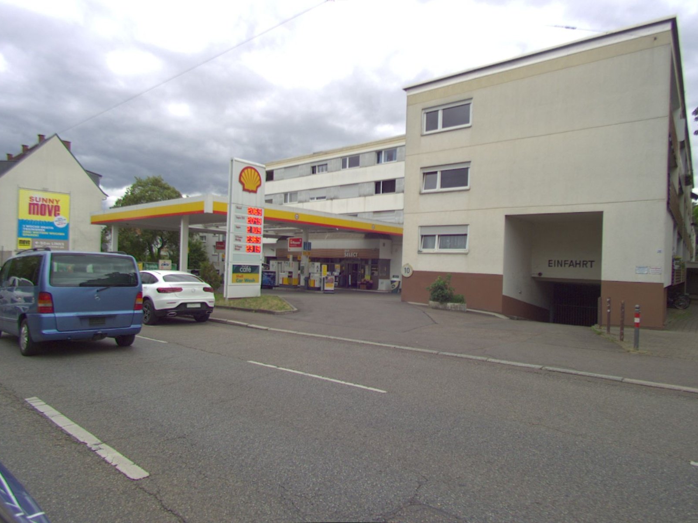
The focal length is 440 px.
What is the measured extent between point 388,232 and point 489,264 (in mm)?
15846

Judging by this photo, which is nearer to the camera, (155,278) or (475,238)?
(155,278)

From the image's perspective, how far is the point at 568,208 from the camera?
16.3 metres

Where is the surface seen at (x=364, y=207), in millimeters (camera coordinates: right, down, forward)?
(1422, -4717, 39358)

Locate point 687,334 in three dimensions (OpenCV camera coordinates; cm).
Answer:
(1013, 211, 1309)

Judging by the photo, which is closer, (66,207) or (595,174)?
(595,174)

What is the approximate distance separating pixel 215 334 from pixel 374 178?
2909 cm

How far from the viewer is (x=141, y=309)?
7.56 m

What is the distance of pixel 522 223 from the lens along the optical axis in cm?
1947

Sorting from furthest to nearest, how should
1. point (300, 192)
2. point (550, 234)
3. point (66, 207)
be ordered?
1. point (66, 207)
2. point (300, 192)
3. point (550, 234)

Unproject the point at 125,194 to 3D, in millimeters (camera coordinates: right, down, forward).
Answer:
(-28711, -8402, 55831)

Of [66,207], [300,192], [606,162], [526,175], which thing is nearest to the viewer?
[606,162]

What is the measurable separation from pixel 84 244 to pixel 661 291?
56703 millimetres

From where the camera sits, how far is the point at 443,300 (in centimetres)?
1700

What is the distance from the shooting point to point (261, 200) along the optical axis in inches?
764

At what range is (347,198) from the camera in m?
40.9

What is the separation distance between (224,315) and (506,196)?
12.0 m

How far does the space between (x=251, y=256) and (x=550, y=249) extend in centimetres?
1368

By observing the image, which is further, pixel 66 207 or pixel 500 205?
pixel 66 207

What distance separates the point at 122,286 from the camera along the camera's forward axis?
24.9ft

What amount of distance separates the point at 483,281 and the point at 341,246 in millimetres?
21436

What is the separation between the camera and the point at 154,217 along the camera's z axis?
25.6 meters

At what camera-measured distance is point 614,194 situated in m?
15.4
